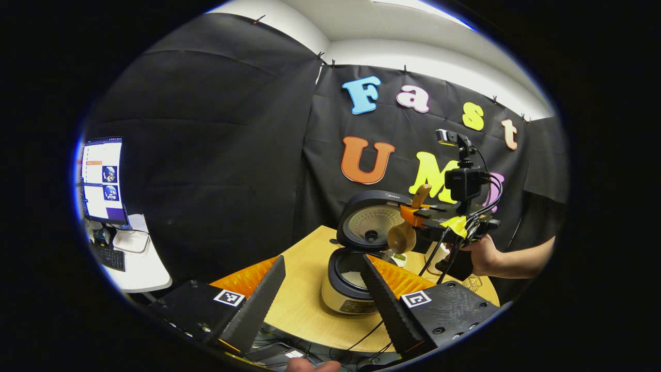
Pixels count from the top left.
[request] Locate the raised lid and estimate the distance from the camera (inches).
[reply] (373, 221), 16.8 inches
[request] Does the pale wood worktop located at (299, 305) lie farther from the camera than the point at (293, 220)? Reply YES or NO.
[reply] NO
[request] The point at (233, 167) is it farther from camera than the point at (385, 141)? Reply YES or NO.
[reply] NO
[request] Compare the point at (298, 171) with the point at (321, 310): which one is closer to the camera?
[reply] point at (321, 310)
